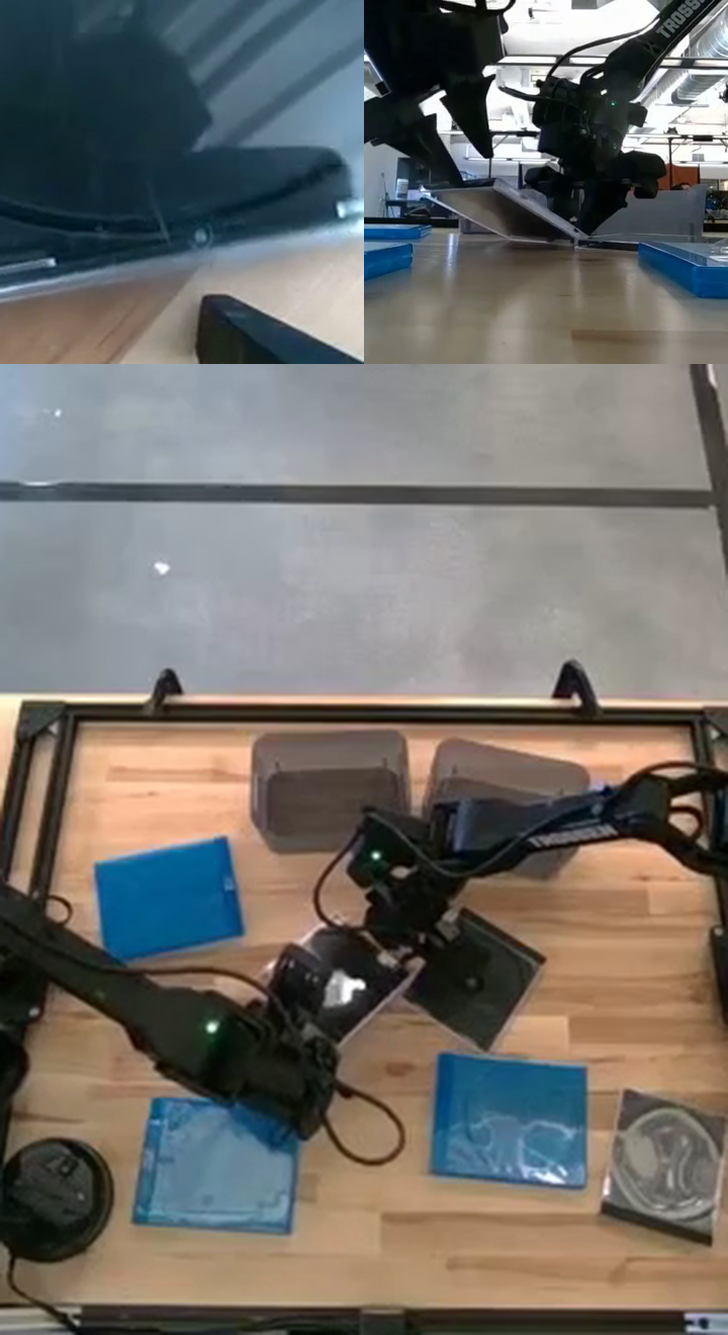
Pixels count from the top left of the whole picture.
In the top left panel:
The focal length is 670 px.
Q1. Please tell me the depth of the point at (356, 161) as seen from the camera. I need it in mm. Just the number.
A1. 126

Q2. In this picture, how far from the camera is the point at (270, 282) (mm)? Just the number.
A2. 120

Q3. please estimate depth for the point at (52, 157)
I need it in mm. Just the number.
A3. 118

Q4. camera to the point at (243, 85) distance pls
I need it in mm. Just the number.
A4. 125

